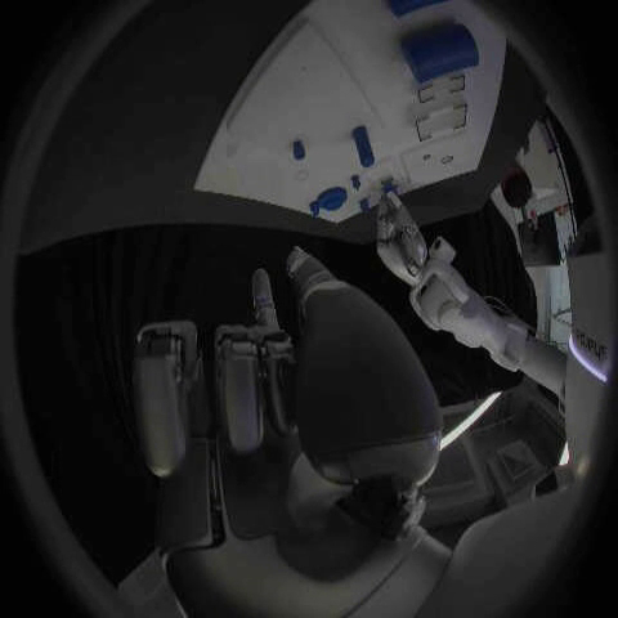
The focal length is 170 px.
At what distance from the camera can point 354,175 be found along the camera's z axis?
27.3 centimetres

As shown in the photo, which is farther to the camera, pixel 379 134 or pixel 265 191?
pixel 265 191

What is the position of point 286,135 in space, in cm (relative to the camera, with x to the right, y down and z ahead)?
(-1.9, -15.5, 15.9)

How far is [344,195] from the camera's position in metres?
0.321

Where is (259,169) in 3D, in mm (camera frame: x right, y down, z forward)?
(-61, -153, 207)

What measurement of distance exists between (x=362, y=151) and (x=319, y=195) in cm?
17.1

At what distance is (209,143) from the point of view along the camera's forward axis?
0.481ft

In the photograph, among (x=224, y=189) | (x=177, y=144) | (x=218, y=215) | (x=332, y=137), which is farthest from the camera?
(x=218, y=215)

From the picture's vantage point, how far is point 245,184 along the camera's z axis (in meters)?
0.232

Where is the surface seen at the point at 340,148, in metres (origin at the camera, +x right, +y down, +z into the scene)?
(0.050, -0.173, 0.196)

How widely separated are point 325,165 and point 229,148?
0.141 meters

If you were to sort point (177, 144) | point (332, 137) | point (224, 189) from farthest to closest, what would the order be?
point (224, 189) → point (332, 137) → point (177, 144)

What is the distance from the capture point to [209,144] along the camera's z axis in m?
0.148

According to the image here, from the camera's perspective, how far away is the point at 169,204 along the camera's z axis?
0.677 feet

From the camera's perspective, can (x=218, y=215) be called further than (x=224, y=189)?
Yes

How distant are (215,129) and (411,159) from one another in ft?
0.994

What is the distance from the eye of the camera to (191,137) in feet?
0.420

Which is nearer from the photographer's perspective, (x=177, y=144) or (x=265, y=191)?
(x=177, y=144)

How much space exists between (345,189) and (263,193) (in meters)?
0.165

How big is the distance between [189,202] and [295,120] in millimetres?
197

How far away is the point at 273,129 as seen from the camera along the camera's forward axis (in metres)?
0.147

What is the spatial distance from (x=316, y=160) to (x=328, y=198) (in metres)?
0.111

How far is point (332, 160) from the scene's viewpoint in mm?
220
